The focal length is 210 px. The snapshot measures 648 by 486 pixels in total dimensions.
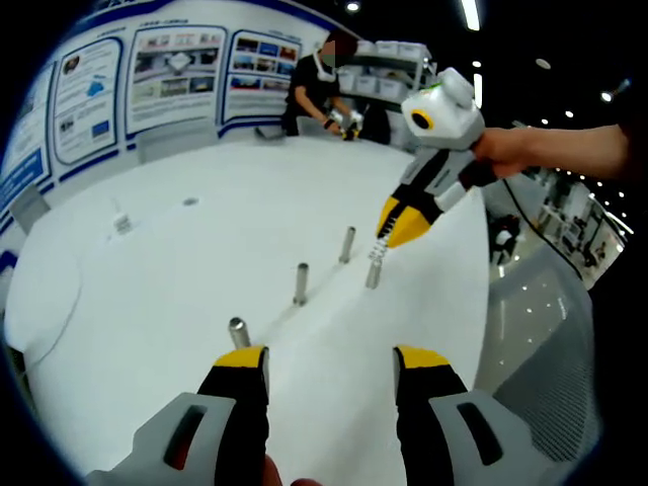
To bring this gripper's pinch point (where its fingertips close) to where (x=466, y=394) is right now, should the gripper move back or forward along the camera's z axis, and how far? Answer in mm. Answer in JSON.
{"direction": "back", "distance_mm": 62}

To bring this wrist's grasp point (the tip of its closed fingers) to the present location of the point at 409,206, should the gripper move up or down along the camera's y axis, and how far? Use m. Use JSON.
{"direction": "up", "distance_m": 0.101}

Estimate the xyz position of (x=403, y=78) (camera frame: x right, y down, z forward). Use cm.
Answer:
(127.1, -282.9, 259.7)

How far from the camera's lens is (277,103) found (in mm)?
2143

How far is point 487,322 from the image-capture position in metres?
0.271

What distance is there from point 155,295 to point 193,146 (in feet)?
3.016

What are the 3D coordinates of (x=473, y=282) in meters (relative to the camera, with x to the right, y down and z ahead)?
(0.272, 0.066, 0.331)

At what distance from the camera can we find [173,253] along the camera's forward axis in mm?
275

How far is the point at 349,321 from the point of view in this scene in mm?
241

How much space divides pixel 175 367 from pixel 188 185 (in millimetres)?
483

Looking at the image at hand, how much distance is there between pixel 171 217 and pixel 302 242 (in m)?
0.279

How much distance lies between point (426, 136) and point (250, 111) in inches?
96.03

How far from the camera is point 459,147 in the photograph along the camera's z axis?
6.57 inches

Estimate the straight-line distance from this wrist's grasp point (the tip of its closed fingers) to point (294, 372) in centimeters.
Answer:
9.7

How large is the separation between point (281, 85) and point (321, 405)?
2849mm

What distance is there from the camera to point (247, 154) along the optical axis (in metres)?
0.771

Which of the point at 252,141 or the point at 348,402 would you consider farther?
the point at 252,141

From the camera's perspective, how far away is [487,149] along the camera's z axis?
0.166 meters

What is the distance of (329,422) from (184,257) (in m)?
0.290

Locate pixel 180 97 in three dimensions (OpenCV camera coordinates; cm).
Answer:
(-132.8, -136.1, 124.2)

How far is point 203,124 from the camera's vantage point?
79.4 centimetres

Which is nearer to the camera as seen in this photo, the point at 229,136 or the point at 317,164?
the point at 317,164

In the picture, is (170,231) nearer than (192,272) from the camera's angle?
No

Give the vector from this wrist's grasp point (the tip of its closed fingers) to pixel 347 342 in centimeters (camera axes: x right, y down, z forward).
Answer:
(1.9, 4.5, 10.3)

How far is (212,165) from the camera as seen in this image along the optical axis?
0.623 metres

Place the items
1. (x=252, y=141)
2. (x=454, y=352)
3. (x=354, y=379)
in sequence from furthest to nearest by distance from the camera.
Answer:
(x=252, y=141), (x=454, y=352), (x=354, y=379)

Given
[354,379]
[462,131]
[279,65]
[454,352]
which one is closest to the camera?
[462,131]
